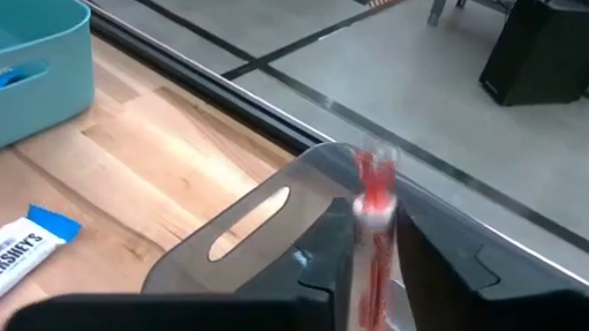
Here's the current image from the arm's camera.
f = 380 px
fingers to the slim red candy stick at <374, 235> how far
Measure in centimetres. About 0.7 cm.
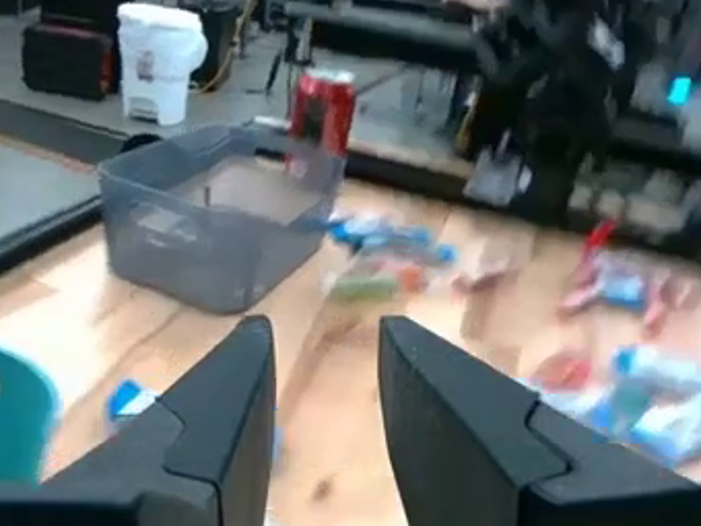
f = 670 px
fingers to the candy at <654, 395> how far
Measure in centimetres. About 43.3 cm.
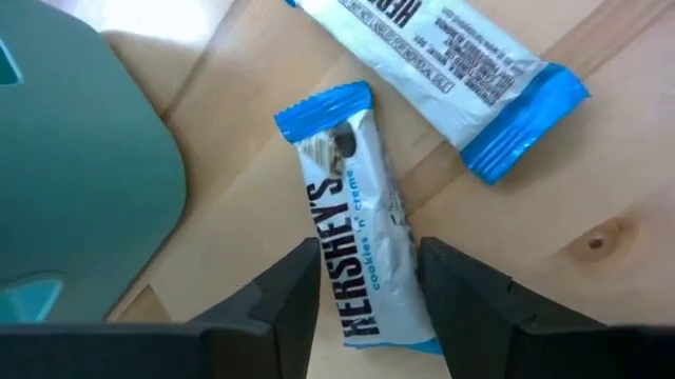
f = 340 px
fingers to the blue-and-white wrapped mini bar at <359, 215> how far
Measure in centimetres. About 1.3 cm.
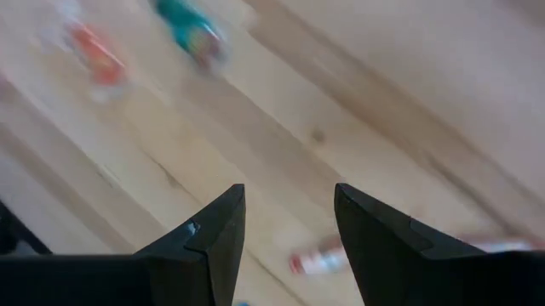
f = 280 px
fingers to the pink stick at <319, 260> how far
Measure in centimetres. About 9.7 cm.
